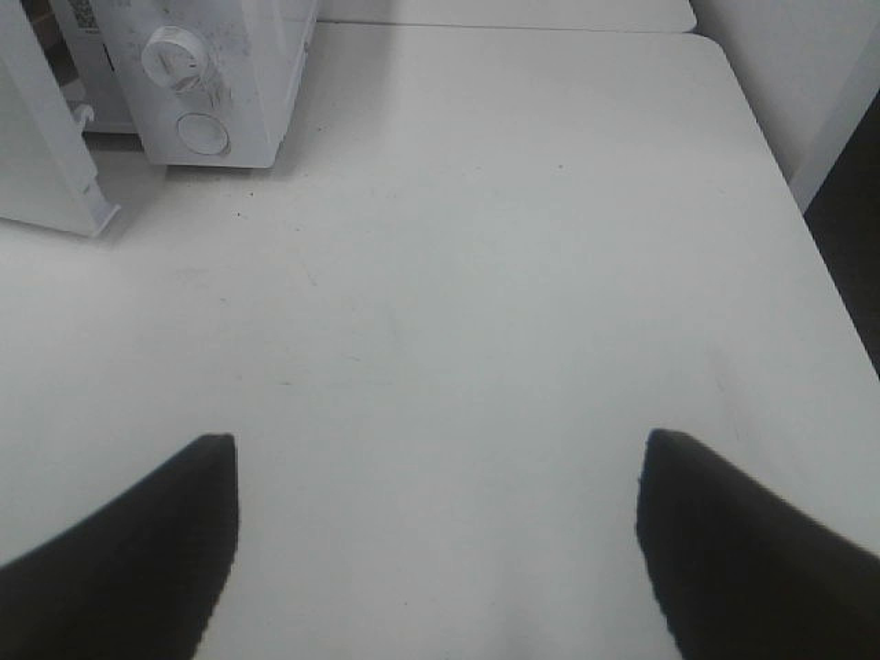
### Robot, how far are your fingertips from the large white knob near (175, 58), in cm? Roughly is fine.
39

